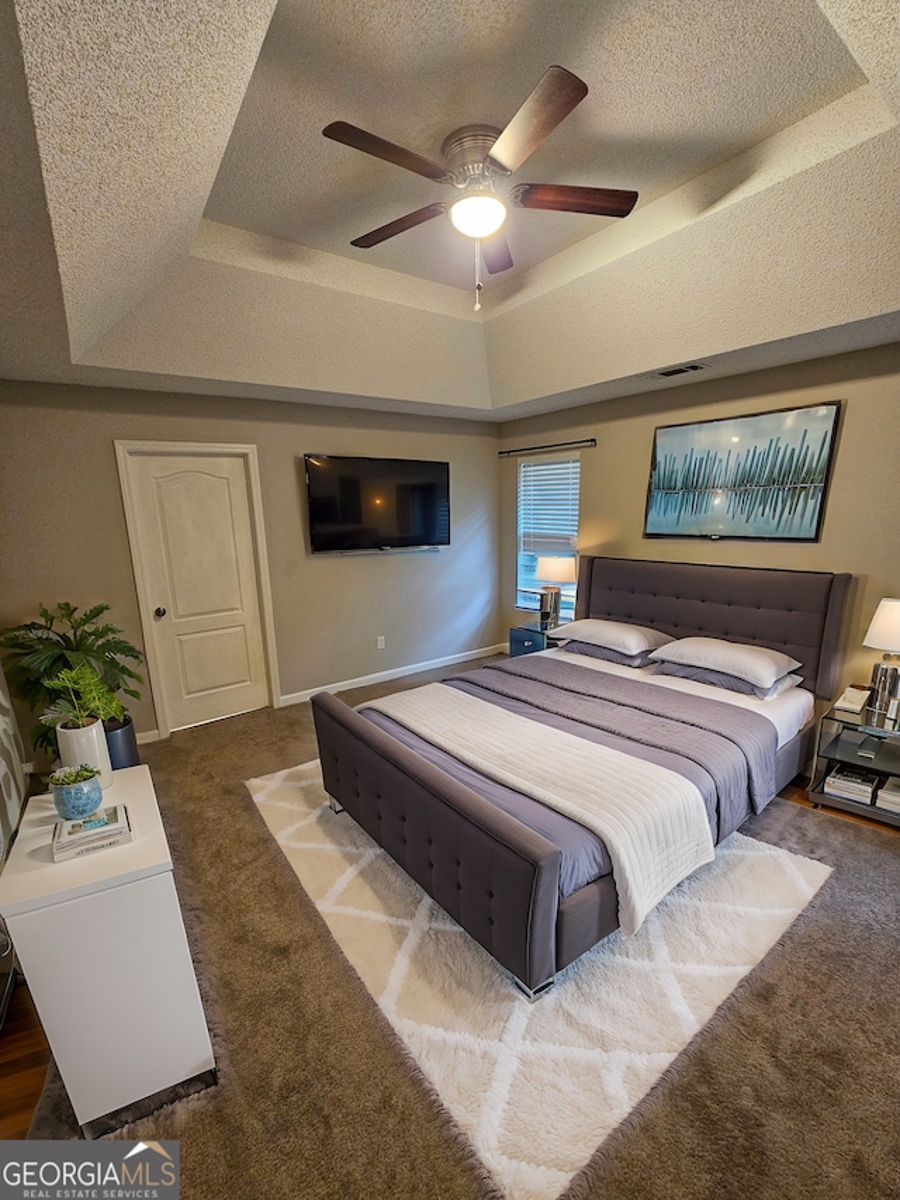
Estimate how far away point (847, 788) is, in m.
2.570
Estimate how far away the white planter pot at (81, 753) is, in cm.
151.9
